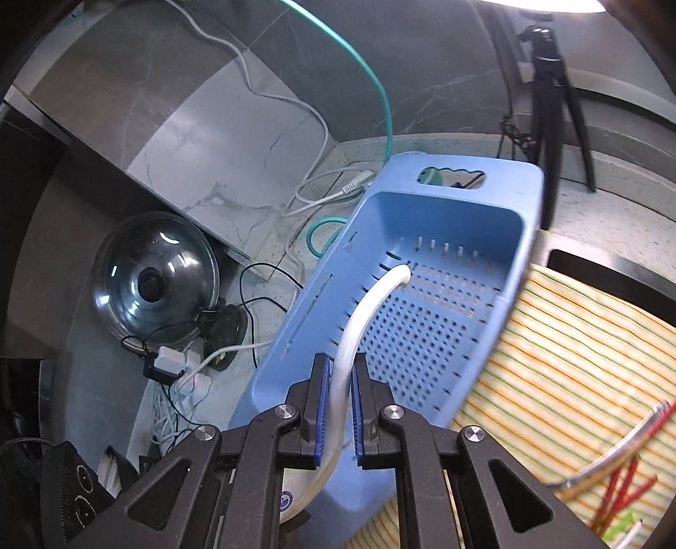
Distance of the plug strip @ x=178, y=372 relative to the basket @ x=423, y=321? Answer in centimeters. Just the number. 44.4
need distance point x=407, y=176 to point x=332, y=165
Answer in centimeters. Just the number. 27.3
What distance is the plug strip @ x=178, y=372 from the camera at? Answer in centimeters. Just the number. 41.6
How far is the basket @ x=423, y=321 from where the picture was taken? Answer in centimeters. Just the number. 25.6
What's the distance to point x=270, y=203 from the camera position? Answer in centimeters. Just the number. 43.6
